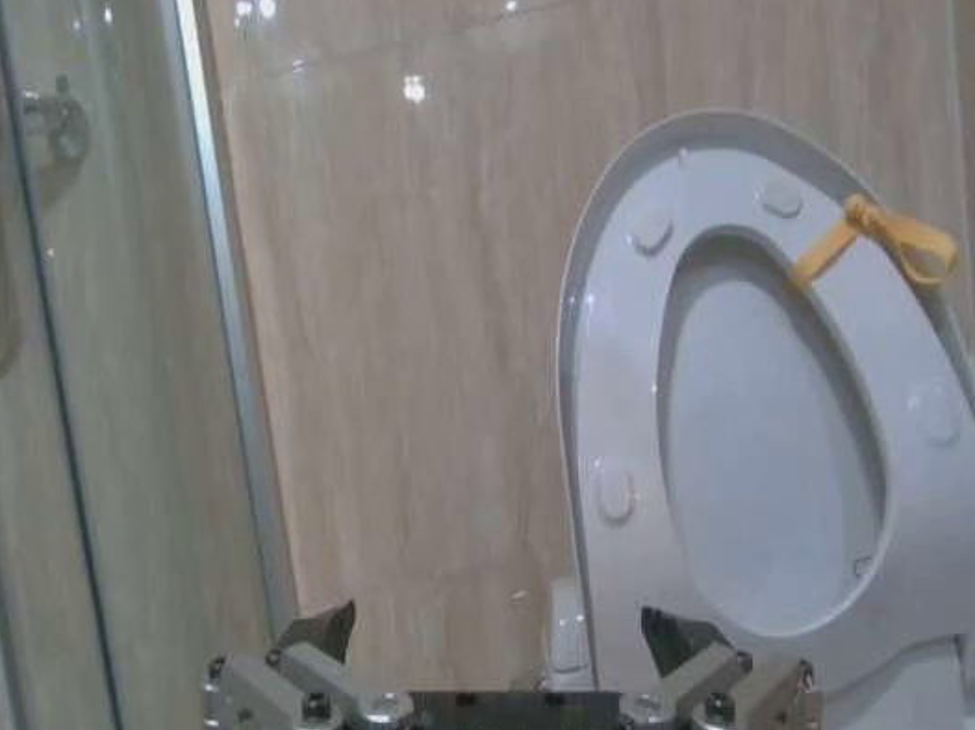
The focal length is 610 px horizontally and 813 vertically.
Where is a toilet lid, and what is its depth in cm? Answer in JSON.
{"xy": [781, 464], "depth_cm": 59.6}
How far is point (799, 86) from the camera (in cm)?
82.4
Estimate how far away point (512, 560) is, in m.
0.875
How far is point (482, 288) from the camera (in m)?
0.854
